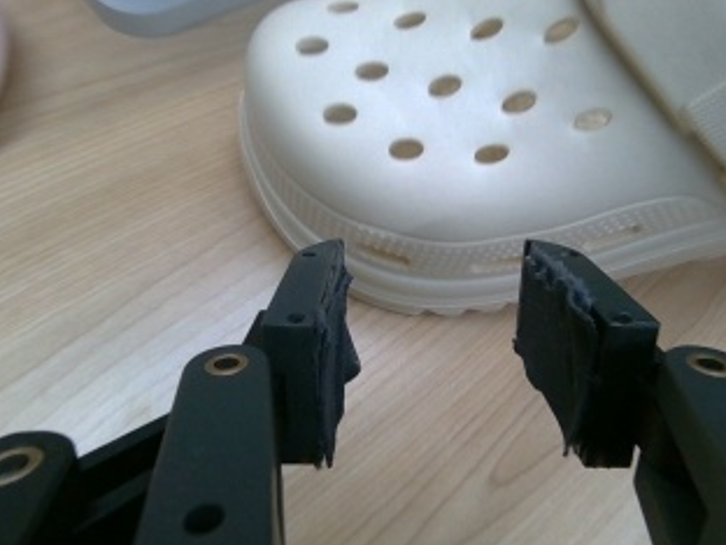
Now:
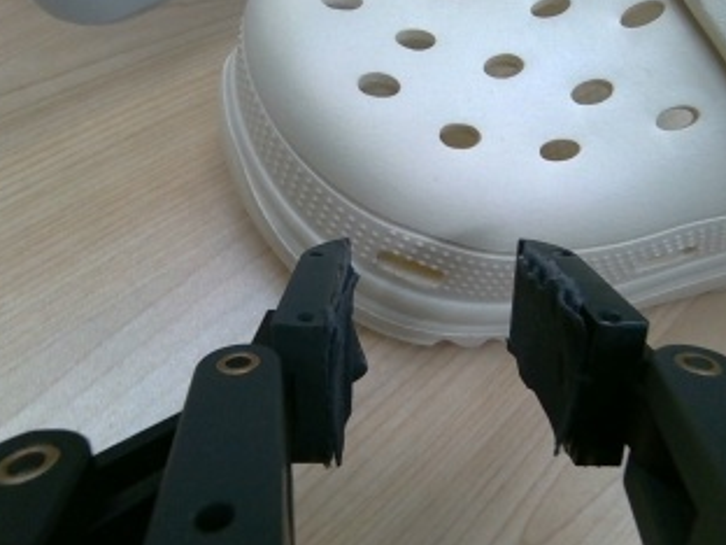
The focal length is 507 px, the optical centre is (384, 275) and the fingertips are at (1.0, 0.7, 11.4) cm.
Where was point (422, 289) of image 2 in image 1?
[396, 271]
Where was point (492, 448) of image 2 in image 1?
[469, 398]
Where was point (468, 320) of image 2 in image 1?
[445, 294]
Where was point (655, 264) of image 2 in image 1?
[602, 243]
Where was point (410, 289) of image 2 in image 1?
[387, 271]
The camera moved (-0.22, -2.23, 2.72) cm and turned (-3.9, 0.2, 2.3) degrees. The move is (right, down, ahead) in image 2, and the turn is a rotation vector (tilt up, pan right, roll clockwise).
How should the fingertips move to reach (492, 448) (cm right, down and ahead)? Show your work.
Match in image 1: (469, 398)
Lens distortion: small
Corrected for the turn = (469, 398) rotated by (3.9, -0.2, -2.3) degrees = (470, 359)
Disparity in y = 359 - 448 = -89 px
Pixels from centre = 359 - 275 = 84 px
Depth = (focal length × move down - pixels from centre × move ahead) / disparity = (507 × (-2.23) - 84 × 2.72) / (-89) = (-1130.61 - 228.48) / (-89) = -1359.09 / (-89) = 15.3 cm
Right of the camera = (x - centre x) × depth / focal length = (492 - 384) × 15.3 / 507 = 3.3 cm
Down from the camera = (y - centre y) × depth / focal length = (448 - 275) × 15.3 / 507 = 5.2 cm
From the fingertips = (right, down, depth) - fingertips = (3.3, 5.2, 15.3) - (1.0, 0.7, 11.4) = (2.3, 4.5, 3.9) cm
Between the fingers? no
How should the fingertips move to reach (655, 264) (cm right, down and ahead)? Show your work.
Match in image 1: (602, 243)
Lens distortion: small
Corrected for the turn = (602, 243) rotated by (3.9, -0.2, -2.3) degrees = (599, 199)
Disparity in y = 199 - 264 = -65 px
Pixels from centre = 199 - 275 = -76 px
Depth = (focal length × move down - pixels from centre × move ahead) / disparity = (507 × (-2.23) - (-76) × 2.72) / (-65) = (-1130.61 - (-206.72)) / (-65) = -923.89 / (-65) = 14.2 cm
Right of the camera = (x - centre x) × depth / focal length = (655 - 384) × 14.2 / 507 = 7.6 cm
Down from the camera = (y - centre y) × depth / focal length = (264 - 275) × 14.2 / 507 = -0.3 cm
From the fingertips = (right, down, depth) - fingertips = (7.6, -0.3, 14.2) - (1.0, 0.7, 11.4) = (6.6, -1.0, 2.8) cm
Between the fingers? no
